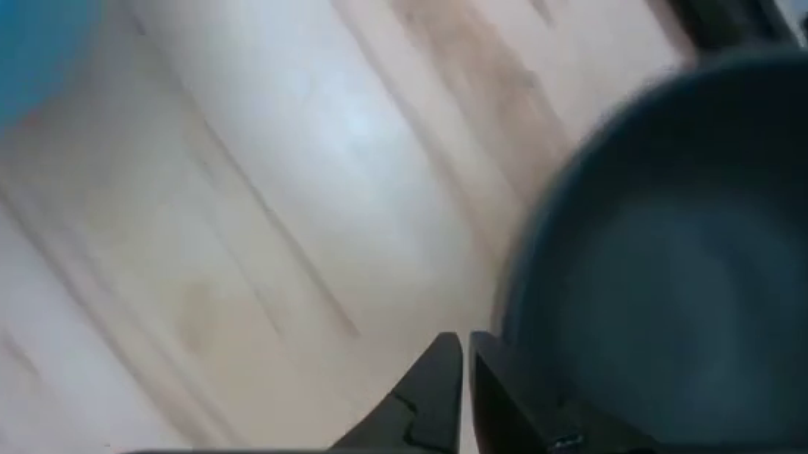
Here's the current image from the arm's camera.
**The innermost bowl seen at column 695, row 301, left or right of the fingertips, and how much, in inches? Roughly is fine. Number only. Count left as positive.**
-3

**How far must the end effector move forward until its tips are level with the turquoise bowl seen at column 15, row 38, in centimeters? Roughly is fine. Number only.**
8

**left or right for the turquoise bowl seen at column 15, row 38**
left

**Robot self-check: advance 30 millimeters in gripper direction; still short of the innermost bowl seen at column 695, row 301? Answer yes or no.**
yes

